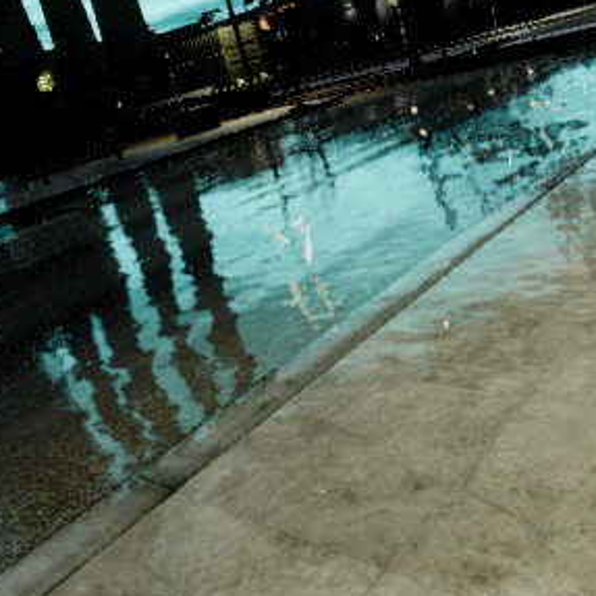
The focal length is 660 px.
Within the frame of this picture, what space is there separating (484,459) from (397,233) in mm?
4842

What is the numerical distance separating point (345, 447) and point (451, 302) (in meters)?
1.71

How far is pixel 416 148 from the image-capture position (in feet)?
41.1

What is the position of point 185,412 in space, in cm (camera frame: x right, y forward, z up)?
(-78, 467, -81)

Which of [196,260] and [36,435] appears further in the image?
[196,260]

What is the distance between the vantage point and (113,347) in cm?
636

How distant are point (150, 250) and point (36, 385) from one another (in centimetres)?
442

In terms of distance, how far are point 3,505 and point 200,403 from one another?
138 centimetres

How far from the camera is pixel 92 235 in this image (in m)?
12.8

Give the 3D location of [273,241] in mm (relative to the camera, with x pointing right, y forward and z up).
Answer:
(-317, 8611, 713)

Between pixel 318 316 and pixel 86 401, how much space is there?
79.2 inches

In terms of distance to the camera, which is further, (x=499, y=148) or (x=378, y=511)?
(x=499, y=148)

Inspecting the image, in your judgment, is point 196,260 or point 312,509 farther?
point 196,260

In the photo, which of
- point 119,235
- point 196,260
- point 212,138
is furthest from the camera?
point 212,138

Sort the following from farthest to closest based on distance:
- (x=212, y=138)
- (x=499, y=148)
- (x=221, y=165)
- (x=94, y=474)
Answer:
(x=212, y=138) > (x=221, y=165) > (x=499, y=148) > (x=94, y=474)

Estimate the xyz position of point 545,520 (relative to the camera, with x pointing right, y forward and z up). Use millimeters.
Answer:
(916, 2422, -826)

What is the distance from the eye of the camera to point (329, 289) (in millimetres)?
6293

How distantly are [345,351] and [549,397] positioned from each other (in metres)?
1.40

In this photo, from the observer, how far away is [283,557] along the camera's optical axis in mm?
2616

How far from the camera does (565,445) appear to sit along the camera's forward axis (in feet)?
9.16

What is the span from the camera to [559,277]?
4466mm

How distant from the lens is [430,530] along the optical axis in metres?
2.53

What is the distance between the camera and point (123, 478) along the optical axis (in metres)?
4.04
